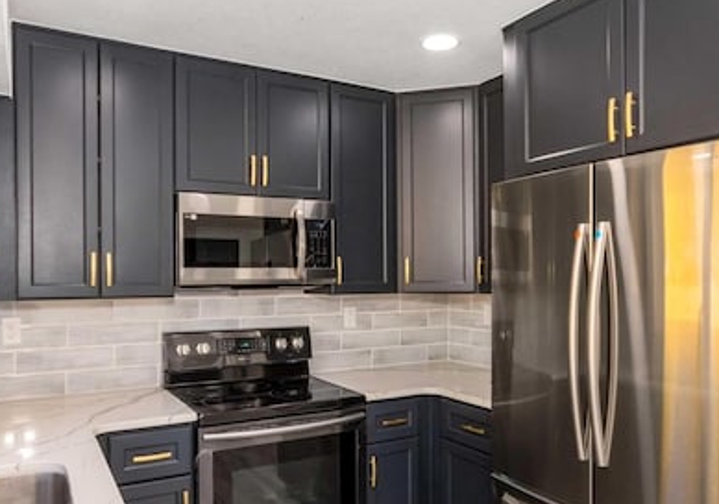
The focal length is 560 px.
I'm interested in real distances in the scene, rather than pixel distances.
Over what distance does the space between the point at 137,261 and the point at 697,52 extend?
2.09m

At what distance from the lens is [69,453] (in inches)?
63.6

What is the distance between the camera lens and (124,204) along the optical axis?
7.68 ft

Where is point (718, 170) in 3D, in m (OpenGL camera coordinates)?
(0.88, 0.20, -1.45)

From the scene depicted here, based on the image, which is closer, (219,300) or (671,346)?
(671,346)

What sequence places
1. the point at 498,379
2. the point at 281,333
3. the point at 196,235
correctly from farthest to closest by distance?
the point at 281,333 > the point at 196,235 > the point at 498,379

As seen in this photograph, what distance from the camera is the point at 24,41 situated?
7.15ft

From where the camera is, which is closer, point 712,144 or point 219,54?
point 712,144

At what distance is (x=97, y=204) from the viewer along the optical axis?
229 centimetres

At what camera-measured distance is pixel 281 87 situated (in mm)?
2725

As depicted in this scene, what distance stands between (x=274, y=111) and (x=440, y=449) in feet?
5.89

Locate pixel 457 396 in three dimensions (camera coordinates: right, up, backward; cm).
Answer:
(45, -67, -258)

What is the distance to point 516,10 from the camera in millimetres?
2157

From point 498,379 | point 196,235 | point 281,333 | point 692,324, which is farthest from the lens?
point 281,333

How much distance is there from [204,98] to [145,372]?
1.29 m

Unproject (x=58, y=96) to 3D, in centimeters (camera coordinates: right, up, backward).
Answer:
(-121, 62, -224)

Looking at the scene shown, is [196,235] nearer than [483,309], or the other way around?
[196,235]

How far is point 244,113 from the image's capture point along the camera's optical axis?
262 centimetres

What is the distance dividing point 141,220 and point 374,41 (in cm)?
124

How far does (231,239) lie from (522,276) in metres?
1.27

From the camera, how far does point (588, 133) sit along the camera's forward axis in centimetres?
190

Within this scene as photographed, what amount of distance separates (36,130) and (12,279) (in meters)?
0.60

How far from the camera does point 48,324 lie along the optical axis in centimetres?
241
